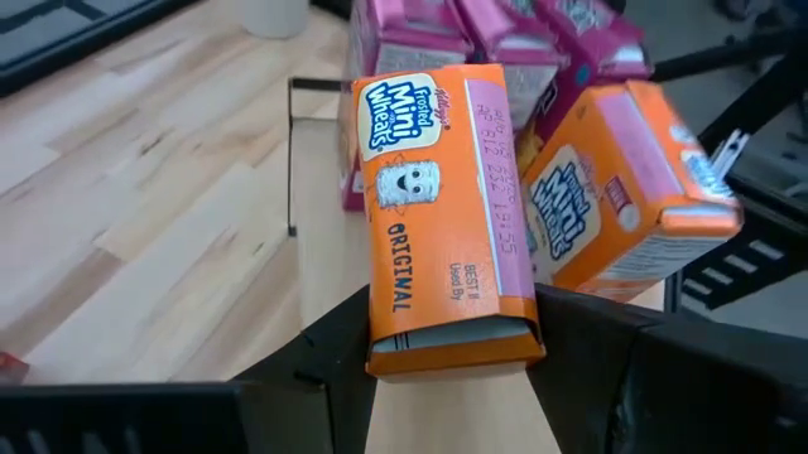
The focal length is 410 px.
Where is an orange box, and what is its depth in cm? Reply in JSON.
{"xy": [633, 208], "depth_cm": 15.6}
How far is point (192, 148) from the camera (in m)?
0.436
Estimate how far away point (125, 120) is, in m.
0.435
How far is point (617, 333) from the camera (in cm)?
6.5
